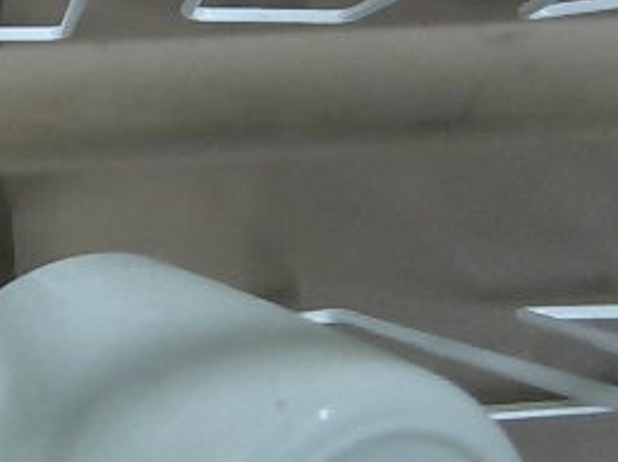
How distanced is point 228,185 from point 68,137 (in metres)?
0.169

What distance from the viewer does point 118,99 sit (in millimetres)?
117

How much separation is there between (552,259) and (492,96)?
0.184 meters

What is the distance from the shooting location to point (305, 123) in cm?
12.0

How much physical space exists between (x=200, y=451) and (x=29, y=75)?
0.051 m

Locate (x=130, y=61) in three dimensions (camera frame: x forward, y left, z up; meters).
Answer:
(0.118, 0.019, 0.018)

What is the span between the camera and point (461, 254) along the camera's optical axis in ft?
0.971

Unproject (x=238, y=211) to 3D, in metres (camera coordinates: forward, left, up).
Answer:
(0.286, 0.018, 0.005)

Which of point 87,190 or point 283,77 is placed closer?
point 283,77

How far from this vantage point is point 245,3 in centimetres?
28.8

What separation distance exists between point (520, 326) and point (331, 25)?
3.65 inches

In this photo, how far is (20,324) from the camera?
0.199 m

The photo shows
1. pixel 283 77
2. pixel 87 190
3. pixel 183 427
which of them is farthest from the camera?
pixel 87 190

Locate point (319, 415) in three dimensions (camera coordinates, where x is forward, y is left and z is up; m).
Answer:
(0.135, -0.001, -0.022)

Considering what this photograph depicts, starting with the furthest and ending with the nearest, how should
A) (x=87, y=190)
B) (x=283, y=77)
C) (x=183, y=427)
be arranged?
1. (x=87, y=190)
2. (x=183, y=427)
3. (x=283, y=77)

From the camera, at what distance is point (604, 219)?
0.302 meters

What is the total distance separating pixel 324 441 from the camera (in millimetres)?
132

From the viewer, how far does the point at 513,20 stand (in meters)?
0.301

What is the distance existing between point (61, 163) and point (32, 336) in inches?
3.03

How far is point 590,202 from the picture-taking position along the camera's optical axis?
0.990 feet

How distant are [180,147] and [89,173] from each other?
16.6 centimetres

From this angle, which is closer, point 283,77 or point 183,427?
point 283,77

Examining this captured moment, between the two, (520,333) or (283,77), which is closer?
(283,77)
